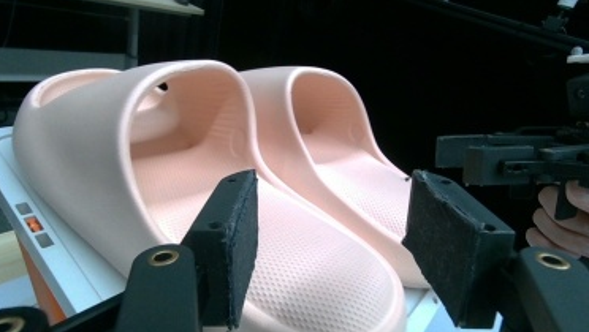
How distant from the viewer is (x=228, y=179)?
0.316 ft

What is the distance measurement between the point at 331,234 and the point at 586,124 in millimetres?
230

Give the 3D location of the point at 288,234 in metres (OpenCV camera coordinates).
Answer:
(-0.002, 0.031, 0.152)

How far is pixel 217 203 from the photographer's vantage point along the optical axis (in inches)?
3.24

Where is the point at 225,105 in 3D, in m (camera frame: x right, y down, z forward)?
(-0.041, -0.036, 0.208)

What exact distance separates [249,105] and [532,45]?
119.8 centimetres

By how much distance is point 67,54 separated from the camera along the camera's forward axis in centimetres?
170.3

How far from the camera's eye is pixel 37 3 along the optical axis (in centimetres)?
164.9

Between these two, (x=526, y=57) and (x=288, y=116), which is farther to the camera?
(x=526, y=57)

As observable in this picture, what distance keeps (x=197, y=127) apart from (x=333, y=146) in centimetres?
10.6

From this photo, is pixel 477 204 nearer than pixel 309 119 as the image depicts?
Yes

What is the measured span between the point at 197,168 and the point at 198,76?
0.052 m

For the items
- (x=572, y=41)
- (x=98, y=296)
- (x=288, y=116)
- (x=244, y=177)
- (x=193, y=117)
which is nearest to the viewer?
(x=244, y=177)

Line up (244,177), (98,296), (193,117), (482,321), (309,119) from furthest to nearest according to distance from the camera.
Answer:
(309,119) > (193,117) > (98,296) > (244,177) > (482,321)

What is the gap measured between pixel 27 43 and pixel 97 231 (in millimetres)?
2062

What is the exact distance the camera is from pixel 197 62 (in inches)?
6.77

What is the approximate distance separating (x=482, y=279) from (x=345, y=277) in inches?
2.66

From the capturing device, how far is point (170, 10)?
1.580m

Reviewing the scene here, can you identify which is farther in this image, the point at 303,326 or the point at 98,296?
the point at 98,296

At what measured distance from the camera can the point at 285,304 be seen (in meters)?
0.120

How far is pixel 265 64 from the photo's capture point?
166.7 centimetres

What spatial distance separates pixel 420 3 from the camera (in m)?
1.232

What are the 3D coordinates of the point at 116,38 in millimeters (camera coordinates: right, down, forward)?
(-977, -699, 1919)
